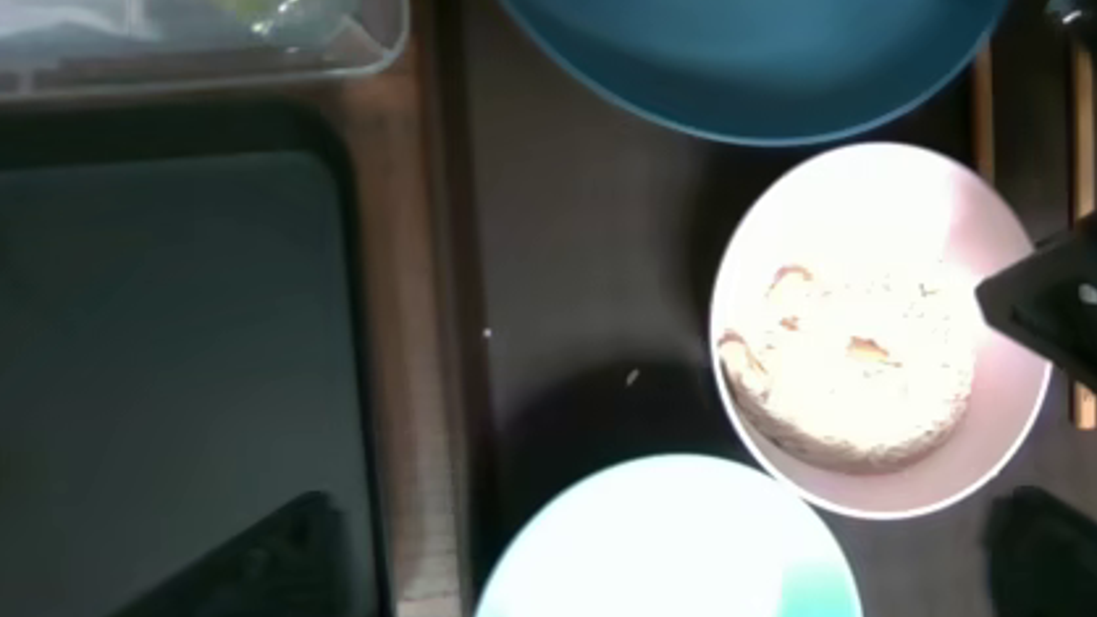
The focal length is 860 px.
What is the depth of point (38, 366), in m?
0.263
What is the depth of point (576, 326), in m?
0.299
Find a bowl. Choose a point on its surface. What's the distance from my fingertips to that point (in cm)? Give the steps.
Where the fingertips would meet: pixel (654, 536), depth ≈ 9.5 cm
Bowl: pixel (670, 594), depth ≈ 29.3 cm
Forward = object depth − fingertip depth = 29.3 − 9.5 = 19.8 cm
Right of the fingertips ≈ 0.4 cm
Down from the fingertips ≈ 9.0 cm
Distance = √(forward² + right² + down²) = √(19.8² + 0.4² + 9.0²) = 21.8 cm
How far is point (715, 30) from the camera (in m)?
0.318
